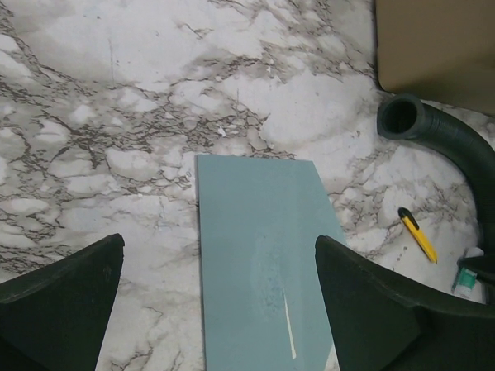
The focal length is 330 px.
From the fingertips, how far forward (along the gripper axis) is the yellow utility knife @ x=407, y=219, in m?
0.17 metres
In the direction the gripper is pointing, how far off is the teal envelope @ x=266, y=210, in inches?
4 inches
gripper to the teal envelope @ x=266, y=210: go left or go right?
right
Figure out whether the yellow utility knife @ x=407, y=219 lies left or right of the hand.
right
